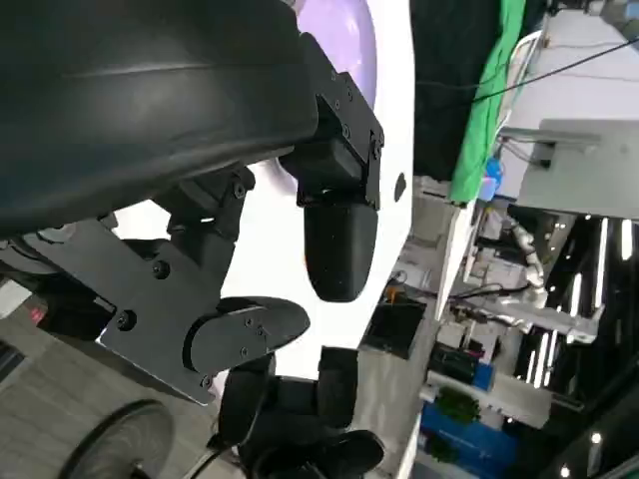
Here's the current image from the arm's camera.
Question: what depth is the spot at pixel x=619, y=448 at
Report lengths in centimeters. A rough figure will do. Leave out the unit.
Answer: 319

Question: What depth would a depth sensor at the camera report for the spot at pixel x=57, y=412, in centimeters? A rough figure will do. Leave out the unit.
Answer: 100

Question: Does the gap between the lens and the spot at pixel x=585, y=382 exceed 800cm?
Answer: Nope

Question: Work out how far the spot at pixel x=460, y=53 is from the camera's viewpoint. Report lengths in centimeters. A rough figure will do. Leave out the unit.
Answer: 82

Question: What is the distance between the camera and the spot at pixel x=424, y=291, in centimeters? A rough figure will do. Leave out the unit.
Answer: 273

